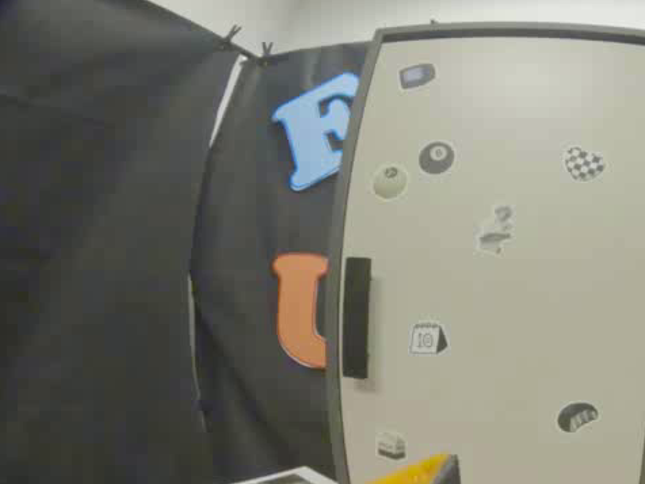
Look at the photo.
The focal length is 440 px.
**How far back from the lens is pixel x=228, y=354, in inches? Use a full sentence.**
The depth of pixel x=228, y=354 is 47.0 inches.

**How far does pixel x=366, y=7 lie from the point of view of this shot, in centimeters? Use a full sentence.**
Measured from the camera, pixel x=366, y=7 is 164.2 centimeters away.

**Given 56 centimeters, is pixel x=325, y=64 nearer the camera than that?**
no

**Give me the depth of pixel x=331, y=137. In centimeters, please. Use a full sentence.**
The camera is separated from pixel x=331, y=137 by 121.7 centimeters.

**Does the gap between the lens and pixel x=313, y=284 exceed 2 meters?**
no

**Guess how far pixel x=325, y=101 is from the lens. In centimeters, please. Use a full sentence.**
From the lens, pixel x=325, y=101 is about 126.3 centimeters away.

